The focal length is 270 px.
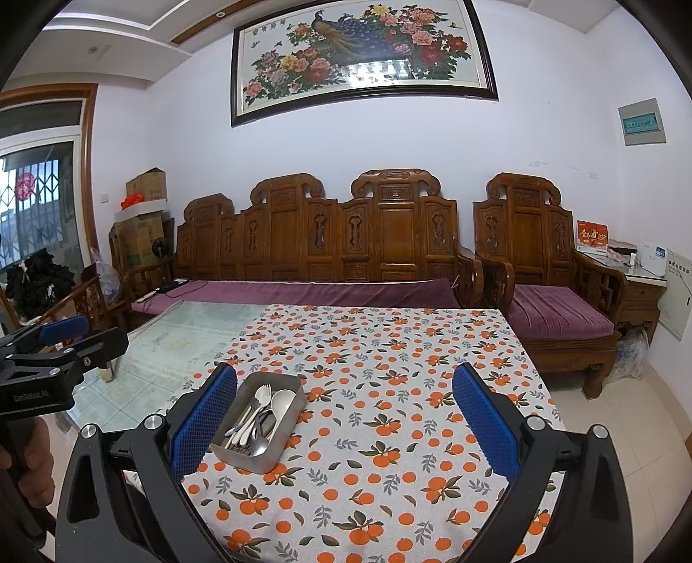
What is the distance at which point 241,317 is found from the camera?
926 mm

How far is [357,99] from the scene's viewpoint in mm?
1344

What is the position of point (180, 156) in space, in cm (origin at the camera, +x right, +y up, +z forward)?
(-141.3, 116.3, 175.8)

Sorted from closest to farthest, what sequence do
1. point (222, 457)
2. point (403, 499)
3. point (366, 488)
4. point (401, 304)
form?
point (403, 499) → point (366, 488) → point (222, 457) → point (401, 304)

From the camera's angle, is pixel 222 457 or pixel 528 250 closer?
pixel 222 457

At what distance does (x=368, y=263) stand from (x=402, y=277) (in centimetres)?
21.7

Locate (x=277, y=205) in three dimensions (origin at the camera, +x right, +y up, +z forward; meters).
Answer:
(-0.437, 0.573, 1.653)

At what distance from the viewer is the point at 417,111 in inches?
50.63

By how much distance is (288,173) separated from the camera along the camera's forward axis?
1.608 meters

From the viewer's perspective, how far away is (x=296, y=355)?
67.7 centimetres

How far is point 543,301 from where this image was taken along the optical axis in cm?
102.6

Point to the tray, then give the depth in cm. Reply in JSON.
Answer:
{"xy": [277, 454], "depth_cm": 36.6}

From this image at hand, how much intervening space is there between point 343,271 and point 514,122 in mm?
1464

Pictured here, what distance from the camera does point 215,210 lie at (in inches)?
70.40

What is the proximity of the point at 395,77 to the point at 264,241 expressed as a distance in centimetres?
138.4

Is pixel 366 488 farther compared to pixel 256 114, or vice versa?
pixel 256 114

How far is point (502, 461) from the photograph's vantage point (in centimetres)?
6.2

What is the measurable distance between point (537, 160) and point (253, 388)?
1.828 metres
